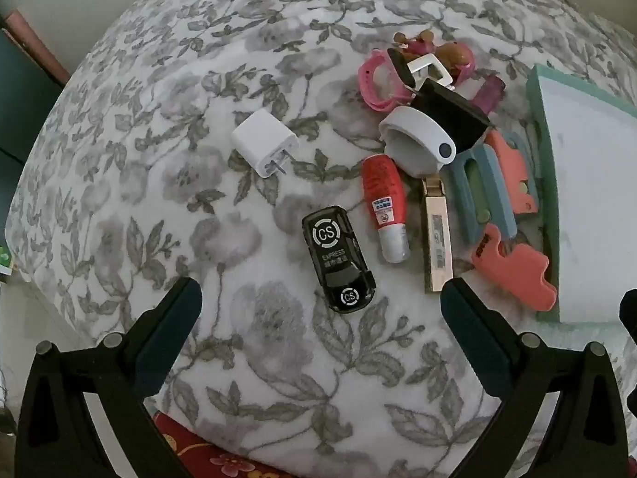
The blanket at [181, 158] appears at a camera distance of 25 centimetres.
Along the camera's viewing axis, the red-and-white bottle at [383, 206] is 18 centimetres out.
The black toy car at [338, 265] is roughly 3 centimetres across.
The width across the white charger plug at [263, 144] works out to 5 centimetres.
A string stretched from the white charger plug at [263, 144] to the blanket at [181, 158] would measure 10 centimetres.
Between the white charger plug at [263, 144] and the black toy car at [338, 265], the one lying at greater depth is the white charger plug.
